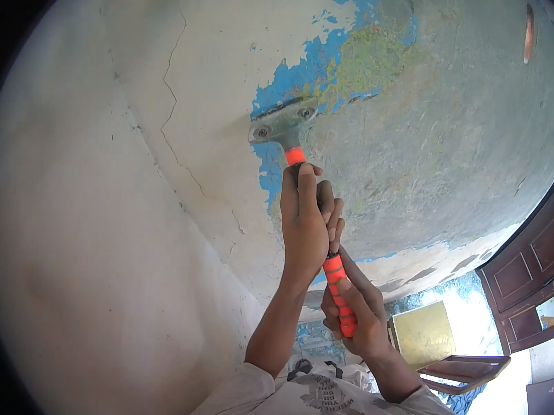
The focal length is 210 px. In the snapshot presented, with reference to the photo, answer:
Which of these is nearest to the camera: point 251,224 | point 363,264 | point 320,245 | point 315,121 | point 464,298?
point 320,245

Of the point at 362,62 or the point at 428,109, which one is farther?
the point at 428,109

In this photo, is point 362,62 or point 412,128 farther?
point 412,128

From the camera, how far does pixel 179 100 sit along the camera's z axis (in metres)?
0.247

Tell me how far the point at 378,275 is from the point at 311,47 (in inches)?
33.93

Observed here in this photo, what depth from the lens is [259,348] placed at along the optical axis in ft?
0.956

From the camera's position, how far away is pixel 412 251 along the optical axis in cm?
67.2

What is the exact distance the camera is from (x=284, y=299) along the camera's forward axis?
0.253m

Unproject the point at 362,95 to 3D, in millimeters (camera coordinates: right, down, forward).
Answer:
(117, -164, 260)

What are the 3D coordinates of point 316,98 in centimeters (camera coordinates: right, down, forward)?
(4.9, -14.8, 25.7)

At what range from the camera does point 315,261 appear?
0.738 feet

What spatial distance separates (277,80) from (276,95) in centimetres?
2.2

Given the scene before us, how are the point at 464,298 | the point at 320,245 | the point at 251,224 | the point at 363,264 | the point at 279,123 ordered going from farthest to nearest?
the point at 464,298, the point at 363,264, the point at 251,224, the point at 279,123, the point at 320,245

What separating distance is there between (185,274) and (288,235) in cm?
26.0

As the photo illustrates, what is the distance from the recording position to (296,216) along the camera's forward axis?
227mm

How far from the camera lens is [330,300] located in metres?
0.241

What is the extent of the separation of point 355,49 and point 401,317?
131.0 cm

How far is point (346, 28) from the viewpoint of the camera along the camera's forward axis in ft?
0.609

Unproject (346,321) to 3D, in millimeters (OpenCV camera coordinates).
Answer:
(84, 144, 229)

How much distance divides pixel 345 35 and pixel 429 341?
4.739ft

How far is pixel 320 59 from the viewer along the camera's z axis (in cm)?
22.2

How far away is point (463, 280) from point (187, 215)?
7.205 ft
